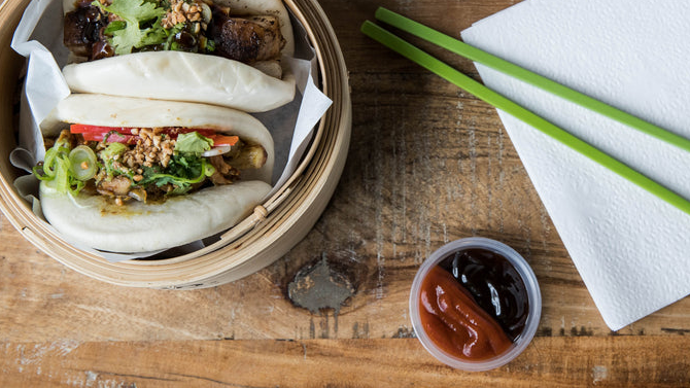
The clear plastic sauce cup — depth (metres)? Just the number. 0.419
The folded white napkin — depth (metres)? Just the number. 0.456
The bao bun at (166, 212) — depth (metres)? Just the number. 0.375
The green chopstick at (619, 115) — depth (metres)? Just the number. 0.436
